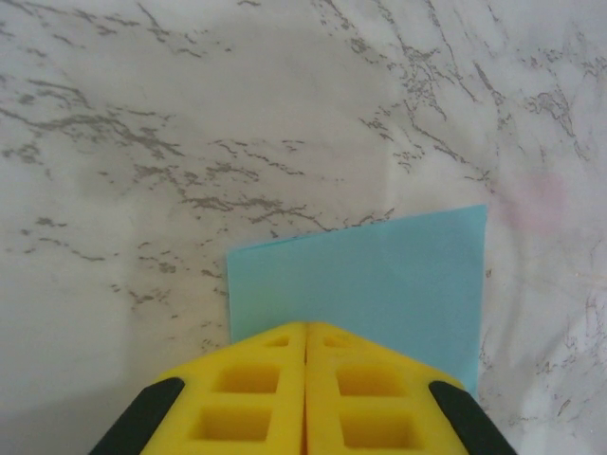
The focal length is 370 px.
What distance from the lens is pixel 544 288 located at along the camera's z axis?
0.17 meters

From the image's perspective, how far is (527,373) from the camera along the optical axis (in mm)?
171

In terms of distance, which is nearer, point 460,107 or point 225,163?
point 225,163

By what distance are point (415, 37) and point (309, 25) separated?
0.116ft

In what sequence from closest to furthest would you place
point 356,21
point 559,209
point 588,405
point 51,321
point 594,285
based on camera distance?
point 51,321, point 356,21, point 559,209, point 594,285, point 588,405

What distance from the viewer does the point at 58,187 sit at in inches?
2.39

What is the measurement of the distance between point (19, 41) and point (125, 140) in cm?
2.0

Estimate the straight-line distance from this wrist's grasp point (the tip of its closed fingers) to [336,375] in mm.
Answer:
29

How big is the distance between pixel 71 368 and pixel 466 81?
0.416ft

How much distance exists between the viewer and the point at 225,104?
7.4cm

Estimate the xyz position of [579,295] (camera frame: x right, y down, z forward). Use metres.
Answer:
(0.145, 0.036, 0.192)

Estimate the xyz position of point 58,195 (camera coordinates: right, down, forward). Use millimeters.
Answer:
(-40, -5, 61)

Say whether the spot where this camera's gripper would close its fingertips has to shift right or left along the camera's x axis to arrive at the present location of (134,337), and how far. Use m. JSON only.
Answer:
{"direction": "left", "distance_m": 0.033}

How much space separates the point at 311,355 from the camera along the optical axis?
72mm

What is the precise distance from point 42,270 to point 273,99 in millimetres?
54

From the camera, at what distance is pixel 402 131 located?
103 mm

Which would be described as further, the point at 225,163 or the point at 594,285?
the point at 594,285

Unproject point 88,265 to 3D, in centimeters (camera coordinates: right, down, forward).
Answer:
(-3.8, 0.7, 6.5)

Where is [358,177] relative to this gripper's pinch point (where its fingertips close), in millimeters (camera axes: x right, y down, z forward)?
(13, -42, 1)

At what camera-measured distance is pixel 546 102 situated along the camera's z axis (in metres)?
0.14

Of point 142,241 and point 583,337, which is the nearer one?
point 142,241

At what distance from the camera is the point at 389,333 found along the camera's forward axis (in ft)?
0.37

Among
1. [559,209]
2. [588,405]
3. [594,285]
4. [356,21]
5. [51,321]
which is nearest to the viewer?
[51,321]

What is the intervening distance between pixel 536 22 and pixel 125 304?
0.526 ft

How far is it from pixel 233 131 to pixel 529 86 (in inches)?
4.73

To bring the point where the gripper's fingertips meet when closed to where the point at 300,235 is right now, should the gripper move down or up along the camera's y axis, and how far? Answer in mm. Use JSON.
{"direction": "up", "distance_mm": 27}

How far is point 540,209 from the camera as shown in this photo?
6.09 inches
